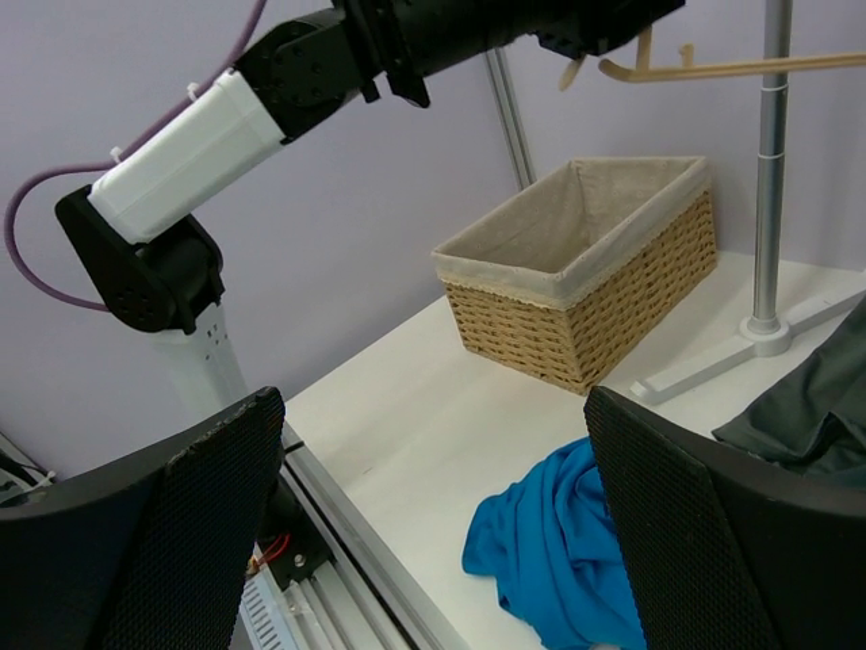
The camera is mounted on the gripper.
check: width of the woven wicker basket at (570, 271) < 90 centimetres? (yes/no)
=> yes
